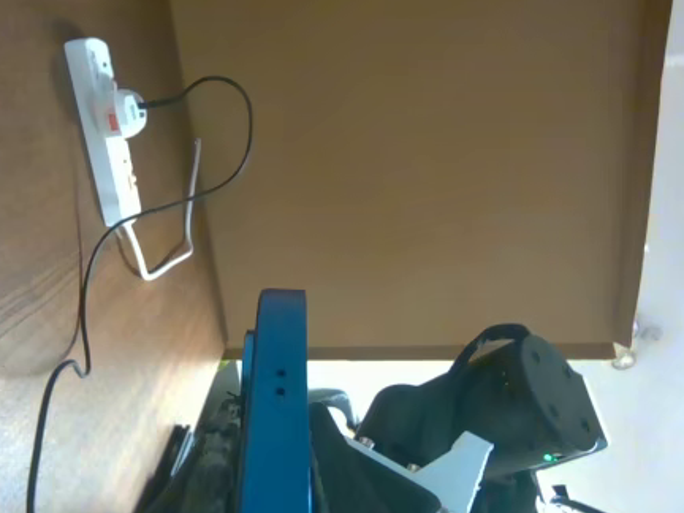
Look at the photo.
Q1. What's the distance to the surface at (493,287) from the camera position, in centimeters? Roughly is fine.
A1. 101 centimeters

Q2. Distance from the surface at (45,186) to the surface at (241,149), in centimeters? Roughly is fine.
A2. 51 centimeters

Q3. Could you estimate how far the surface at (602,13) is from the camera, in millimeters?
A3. 843 millimeters

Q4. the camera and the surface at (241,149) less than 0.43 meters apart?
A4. nope

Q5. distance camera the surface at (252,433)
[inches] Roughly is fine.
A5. 3 inches

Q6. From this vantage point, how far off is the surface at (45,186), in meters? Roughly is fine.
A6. 0.46 meters

